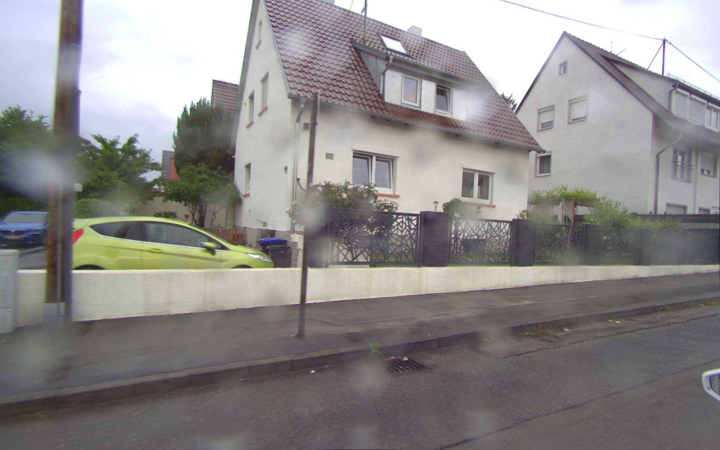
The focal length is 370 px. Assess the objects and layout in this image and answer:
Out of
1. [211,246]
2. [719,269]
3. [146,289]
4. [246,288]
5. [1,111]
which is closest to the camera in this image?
[146,289]

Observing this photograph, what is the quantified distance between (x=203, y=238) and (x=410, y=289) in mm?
4123

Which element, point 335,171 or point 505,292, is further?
point 335,171

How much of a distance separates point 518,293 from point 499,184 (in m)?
7.35

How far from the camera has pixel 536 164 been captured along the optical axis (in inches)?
942

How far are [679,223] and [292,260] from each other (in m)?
16.3

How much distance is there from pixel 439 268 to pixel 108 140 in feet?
49.8

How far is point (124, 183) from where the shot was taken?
15.8m

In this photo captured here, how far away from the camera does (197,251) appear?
703cm

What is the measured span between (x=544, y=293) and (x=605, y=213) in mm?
7696

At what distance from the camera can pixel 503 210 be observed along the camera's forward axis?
14.5m

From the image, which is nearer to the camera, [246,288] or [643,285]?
[246,288]

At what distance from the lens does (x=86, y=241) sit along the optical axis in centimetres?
626

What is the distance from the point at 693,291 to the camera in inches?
346

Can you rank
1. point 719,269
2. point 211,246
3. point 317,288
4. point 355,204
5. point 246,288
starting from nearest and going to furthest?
point 246,288 < point 317,288 < point 211,246 < point 355,204 < point 719,269

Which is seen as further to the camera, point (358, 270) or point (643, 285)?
point (643, 285)

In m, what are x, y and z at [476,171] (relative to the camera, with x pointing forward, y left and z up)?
(13.90, -4.27, 2.03)

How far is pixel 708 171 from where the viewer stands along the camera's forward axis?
21.8 m

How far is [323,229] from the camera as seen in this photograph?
6573 millimetres

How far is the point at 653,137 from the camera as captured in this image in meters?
18.5

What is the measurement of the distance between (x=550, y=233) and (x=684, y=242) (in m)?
5.23

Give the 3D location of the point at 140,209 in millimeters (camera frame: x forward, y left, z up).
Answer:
(18120, 10888, 880)

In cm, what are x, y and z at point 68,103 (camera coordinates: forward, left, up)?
(453, 361, 147)
